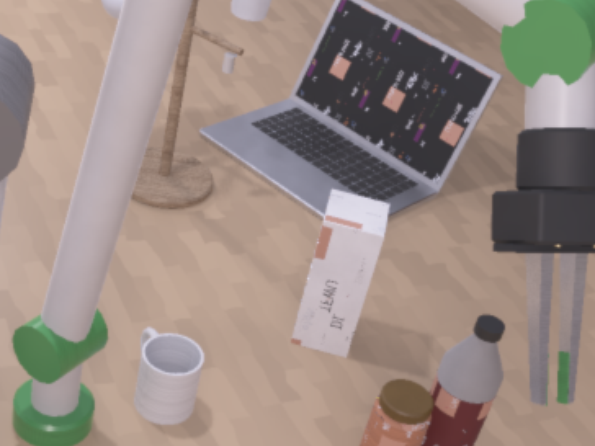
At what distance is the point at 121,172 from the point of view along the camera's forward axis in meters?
0.939

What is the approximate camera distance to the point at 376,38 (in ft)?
5.830

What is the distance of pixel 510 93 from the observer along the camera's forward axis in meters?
2.085

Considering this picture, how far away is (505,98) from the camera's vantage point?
2063 mm

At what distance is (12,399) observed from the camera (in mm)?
1184

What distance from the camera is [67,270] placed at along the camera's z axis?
101.3 cm

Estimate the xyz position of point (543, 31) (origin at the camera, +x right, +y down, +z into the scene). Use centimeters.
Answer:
(16.9, -13.2, 77.5)

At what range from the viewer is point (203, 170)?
1.621 meters

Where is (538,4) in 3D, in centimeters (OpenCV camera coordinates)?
(16.5, -14.9, 77.0)

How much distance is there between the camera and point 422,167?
1.730m

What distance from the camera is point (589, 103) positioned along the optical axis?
2.573 ft
